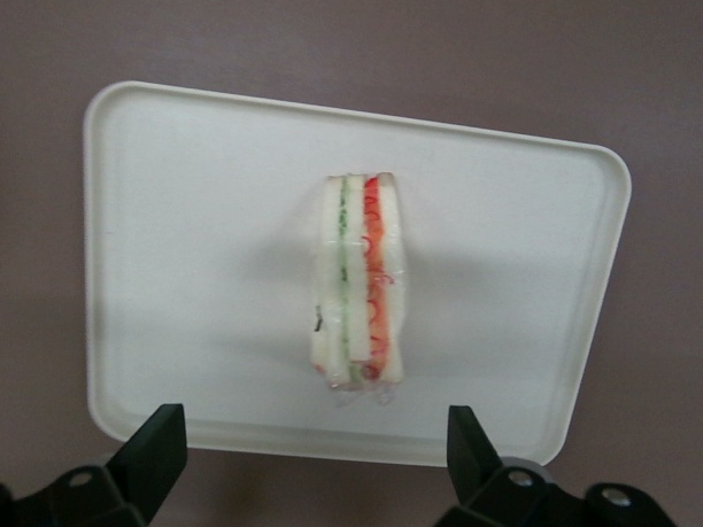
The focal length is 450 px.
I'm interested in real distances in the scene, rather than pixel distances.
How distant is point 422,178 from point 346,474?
25.0 centimetres

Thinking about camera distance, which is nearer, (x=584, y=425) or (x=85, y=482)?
(x=85, y=482)

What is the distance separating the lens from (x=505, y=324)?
34.5 cm

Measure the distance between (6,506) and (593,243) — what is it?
0.356m

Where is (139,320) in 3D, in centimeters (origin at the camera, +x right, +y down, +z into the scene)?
(-15.8, 4.3, 33.2)

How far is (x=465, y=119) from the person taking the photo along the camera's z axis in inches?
12.25

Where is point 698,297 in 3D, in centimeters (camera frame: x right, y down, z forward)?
(27.5, 2.7, 34.9)

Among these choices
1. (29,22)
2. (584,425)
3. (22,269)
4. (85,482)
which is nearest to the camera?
(85,482)

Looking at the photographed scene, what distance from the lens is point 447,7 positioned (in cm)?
29.5

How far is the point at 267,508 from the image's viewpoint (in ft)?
1.229

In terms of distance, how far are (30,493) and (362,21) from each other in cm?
44.5

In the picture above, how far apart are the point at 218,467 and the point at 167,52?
0.316 meters

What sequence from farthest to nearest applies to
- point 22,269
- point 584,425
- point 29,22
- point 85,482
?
point 584,425
point 22,269
point 29,22
point 85,482

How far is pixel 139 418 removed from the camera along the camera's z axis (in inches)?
13.75

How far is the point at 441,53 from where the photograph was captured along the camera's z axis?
301 millimetres

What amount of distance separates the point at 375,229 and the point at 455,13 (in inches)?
6.16

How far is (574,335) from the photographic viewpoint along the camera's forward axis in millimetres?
349

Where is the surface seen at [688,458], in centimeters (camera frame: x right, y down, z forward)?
(29.3, 17.0, 38.2)

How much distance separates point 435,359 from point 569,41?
246 mm

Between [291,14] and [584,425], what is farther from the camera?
[584,425]

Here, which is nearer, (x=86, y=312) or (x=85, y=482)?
(x=85, y=482)

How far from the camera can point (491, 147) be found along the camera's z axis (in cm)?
31.5

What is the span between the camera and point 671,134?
1.048ft
